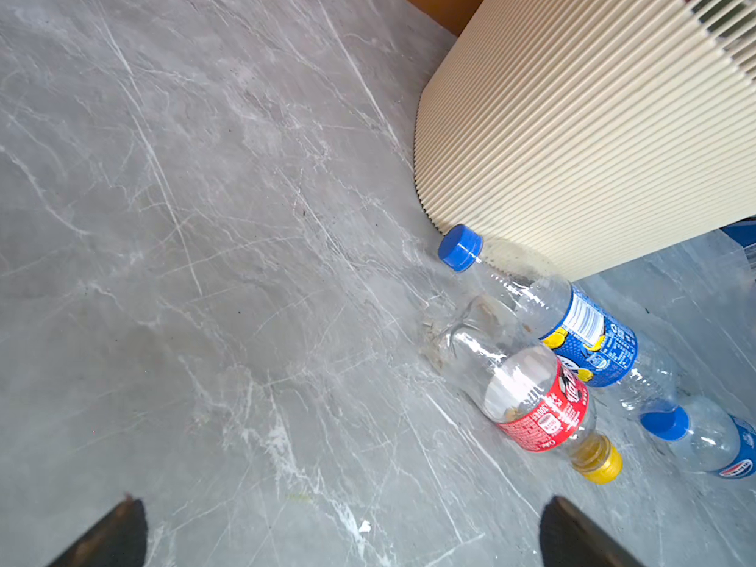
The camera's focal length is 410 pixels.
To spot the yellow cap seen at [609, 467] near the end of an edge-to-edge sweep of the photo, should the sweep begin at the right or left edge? left
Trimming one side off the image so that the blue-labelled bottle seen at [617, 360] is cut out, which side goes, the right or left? right
